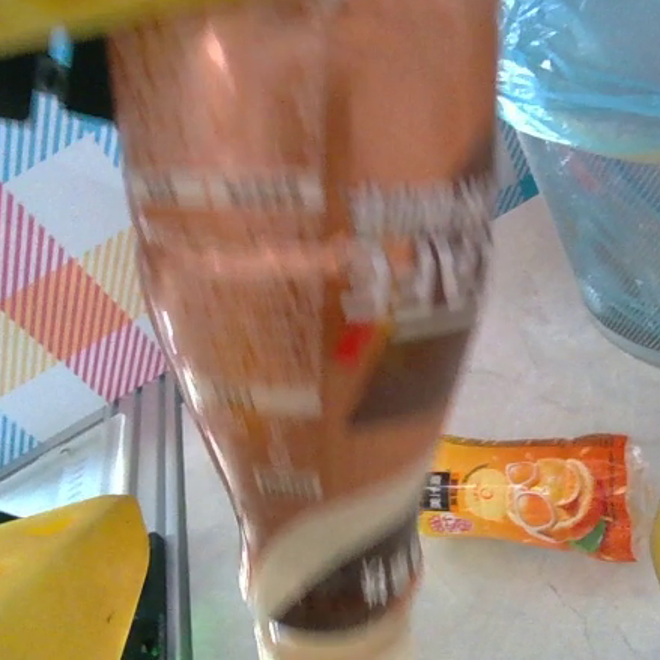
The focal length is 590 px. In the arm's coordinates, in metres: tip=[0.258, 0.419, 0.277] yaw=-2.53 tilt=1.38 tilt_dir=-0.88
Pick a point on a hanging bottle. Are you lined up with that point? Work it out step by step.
Hanging bottle: pixel (313, 238)
Spot straight below the gripper: below the picture
Offset right in the picture ~ 0.007 m
Offset up in the picture ~ 0.011 m
Picture right, in the arm's axes = (cos(yaw), sin(yaw)) = (cos(-2.53), sin(-2.53)) = (-0.819, -0.574)
Picture up, in the arm's axes = (-sin(yaw), cos(yaw)) = (0.574, -0.819)
Move = offset right * picture right + offset up * picture up = 0.007 * (-0.819, -0.574) + 0.011 * (0.574, -0.819) = (0.001, -0.013) m
Target = tip + move = (0.258, 0.419) + (0.001, -0.013) = (0.259, 0.406) m
Length of the move = sqrt(0.001**2 + (-0.013)**2) = 0.013 m
Lined up (within 0.02 m)? 0.013 < 0.02, so yes
